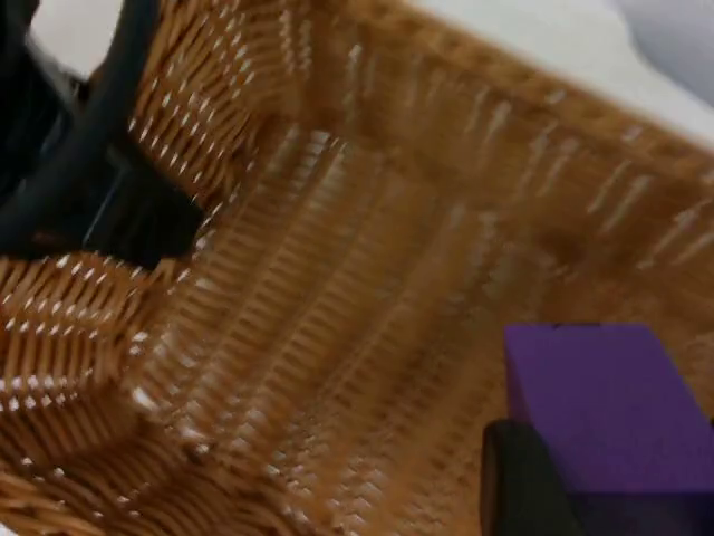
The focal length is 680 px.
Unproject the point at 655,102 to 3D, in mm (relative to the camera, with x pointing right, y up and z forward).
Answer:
(232, 143, 531)

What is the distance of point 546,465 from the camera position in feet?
0.32

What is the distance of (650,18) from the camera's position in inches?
20.11

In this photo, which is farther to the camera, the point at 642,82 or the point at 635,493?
the point at 642,82

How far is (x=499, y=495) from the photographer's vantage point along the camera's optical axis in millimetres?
91

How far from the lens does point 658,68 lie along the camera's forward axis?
53.9 centimetres

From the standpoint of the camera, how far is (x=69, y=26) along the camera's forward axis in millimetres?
549

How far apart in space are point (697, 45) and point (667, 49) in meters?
0.03

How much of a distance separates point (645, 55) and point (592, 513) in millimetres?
506

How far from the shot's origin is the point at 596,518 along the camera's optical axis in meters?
0.13

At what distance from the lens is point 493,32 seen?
1.823 feet

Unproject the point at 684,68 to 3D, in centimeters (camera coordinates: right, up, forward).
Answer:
(25.0, 16.6, 52.1)

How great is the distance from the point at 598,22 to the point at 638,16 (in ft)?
0.14

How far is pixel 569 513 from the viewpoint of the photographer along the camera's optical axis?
0.276 feet

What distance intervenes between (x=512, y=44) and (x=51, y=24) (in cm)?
37.0

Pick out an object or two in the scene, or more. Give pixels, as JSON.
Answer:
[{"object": "purple block", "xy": [602, 407]}]
